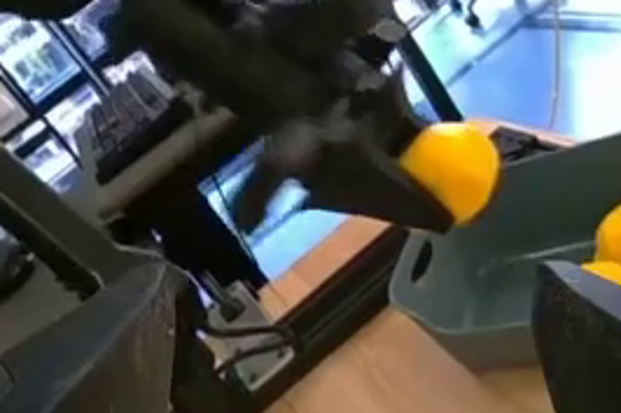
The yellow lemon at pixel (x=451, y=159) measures 4.8 cm across.
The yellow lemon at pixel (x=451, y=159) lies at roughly 39.4 cm from the camera.
